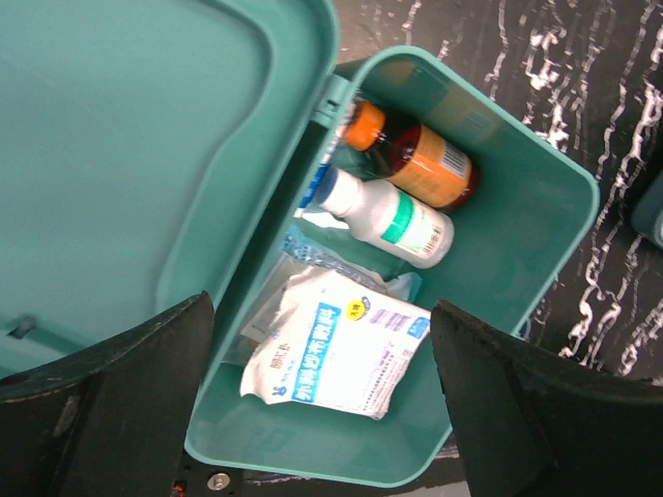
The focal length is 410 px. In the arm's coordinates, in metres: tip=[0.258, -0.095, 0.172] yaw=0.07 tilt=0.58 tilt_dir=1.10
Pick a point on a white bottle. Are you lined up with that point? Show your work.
White bottle: pixel (383, 216)
Going straight down, the gripper lands at: (274, 232)
Offset right in the picture ≈ 0.076 m
Offset up in the picture ≈ -0.004 m
Picture right, in the arm's axes = (cos(yaw), sin(yaw)) = (cos(0.07), sin(0.07)) = (0.998, 0.070)
Picture up, in the arm's axes = (-sin(yaw), cos(yaw)) = (-0.070, 0.998)
Move = offset right × picture right + offset up × picture up = 0.076 × (0.998, 0.070) + (-0.004) × (-0.070, 0.998) = (0.076, 0.001) m
Goal = tip + move = (0.258, -0.095) + (0.076, 0.001) = (0.334, -0.094) m
Length of the move = √(0.076² + 0.001²) = 0.076 m
Lined up (within 0.02 m)? 0.076 ≥ 0.02, so no
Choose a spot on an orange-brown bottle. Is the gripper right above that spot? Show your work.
Orange-brown bottle: pixel (408, 154)
Going straight down, the gripper lands at: (274, 232)
Offset right in the picture ≈ 0.089 m
Offset up in the picture ≈ 0.036 m
Picture right, in the arm's axes = (cos(yaw), sin(yaw)) = (cos(0.07), sin(0.07)) = (0.998, 0.070)
Picture up, in the arm's axes = (-sin(yaw), cos(yaw)) = (-0.070, 0.998)
Move = offset right × picture right + offset up × picture up = 0.089 × (0.998, 0.070) + 0.036 × (-0.070, 0.998) = (0.086, 0.042) m
Goal = tip + move = (0.258, -0.095) + (0.086, 0.042) = (0.344, -0.053) m
Length of the move = √(0.086² + 0.042²) = 0.096 m
Lined up (within 0.02 m)? 0.096 ≥ 0.02, so no
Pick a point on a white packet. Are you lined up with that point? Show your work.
White packet: pixel (339, 347)
Going straight down, the gripper lands at: (274, 232)
Offset right in the picture ≈ 0.038 m
Offset up in the picture ≈ -0.079 m
Picture right, in the arm's axes = (cos(yaw), sin(yaw)) = (cos(0.07), sin(0.07)) = (0.998, 0.070)
Picture up, in the arm's axes = (-sin(yaw), cos(yaw)) = (-0.070, 0.998)
Move = offset right × picture right + offset up × picture up = 0.038 × (0.998, 0.070) + (-0.079) × (-0.070, 0.998) = (0.043, -0.076) m
Goal = tip + move = (0.258, -0.095) + (0.043, -0.076) = (0.301, -0.171) m
Length of the move = √(0.043² + (-0.076)²) = 0.087 m
Lined up (within 0.02 m)? 0.087 ≥ 0.02, so no
